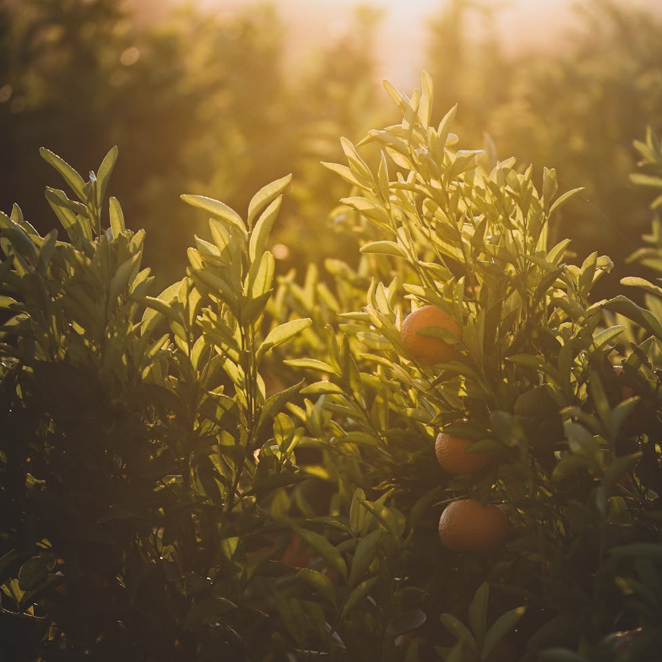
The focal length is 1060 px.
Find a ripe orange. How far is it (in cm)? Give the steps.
Pixel: (473, 527)
Edge pixels: (439, 524), (509, 529)
Size in the image = sqrt((509 - 439)^2 + (529 - 524)^2) = 70 px
True size ≈ 6.7 cm
Depth = focal length * true size / size in the image = 1060 * 6.7 / 70 = 101.5 cm
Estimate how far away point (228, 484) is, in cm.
104.2
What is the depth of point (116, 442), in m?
1.004
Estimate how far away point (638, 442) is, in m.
1.037
